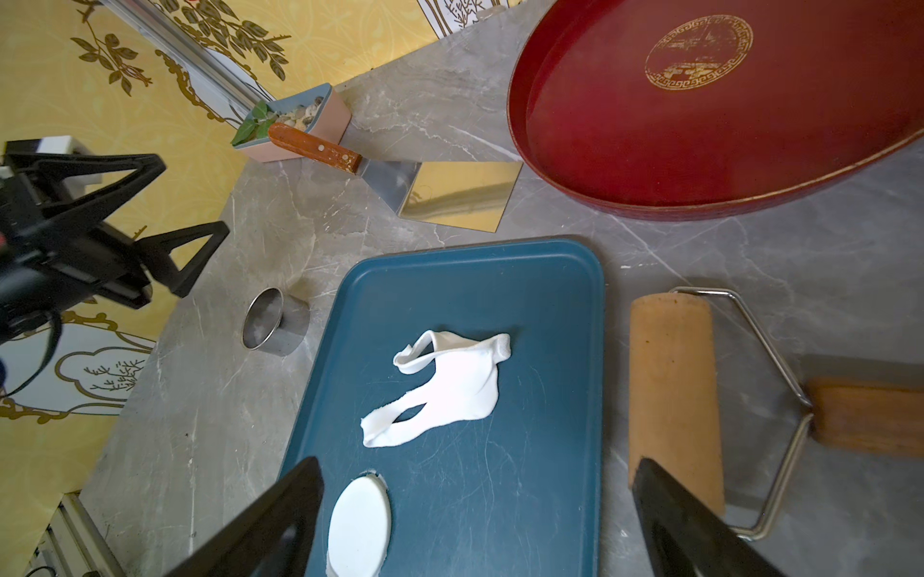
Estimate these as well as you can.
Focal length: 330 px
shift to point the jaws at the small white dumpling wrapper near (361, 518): Left 0.085 meters / down 0.165 meters.
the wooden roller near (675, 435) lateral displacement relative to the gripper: Right 0.092 meters.
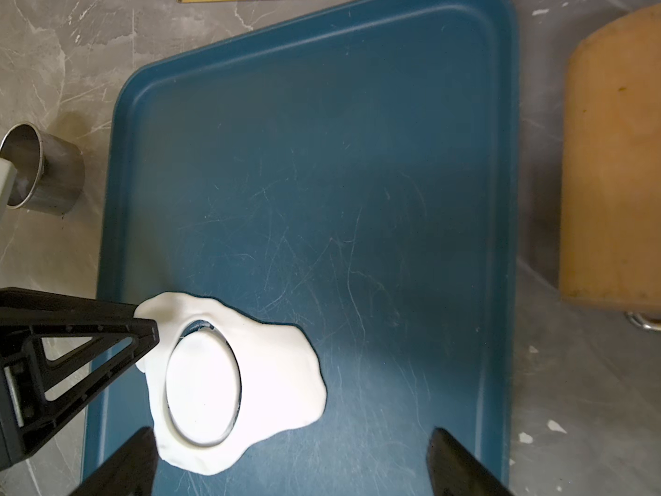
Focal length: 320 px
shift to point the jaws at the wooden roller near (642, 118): Right 0.117 meters / up 0.082 meters.
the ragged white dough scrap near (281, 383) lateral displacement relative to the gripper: Left 0.004 meters.
